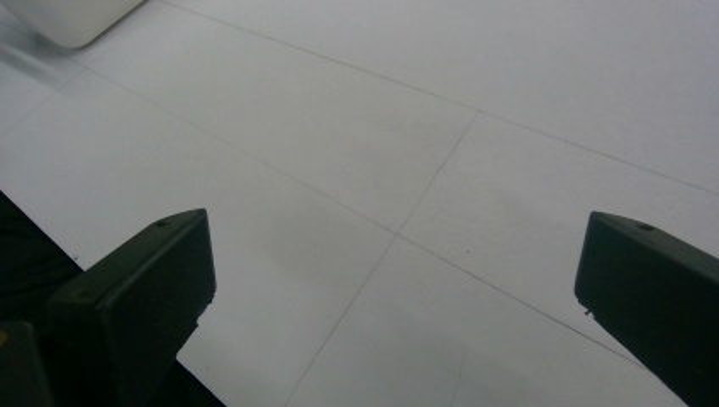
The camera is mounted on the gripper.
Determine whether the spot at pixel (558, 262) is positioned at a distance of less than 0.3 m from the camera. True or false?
true

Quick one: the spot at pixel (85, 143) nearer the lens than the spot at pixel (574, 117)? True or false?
false

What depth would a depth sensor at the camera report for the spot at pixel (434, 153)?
approx. 0.209 m

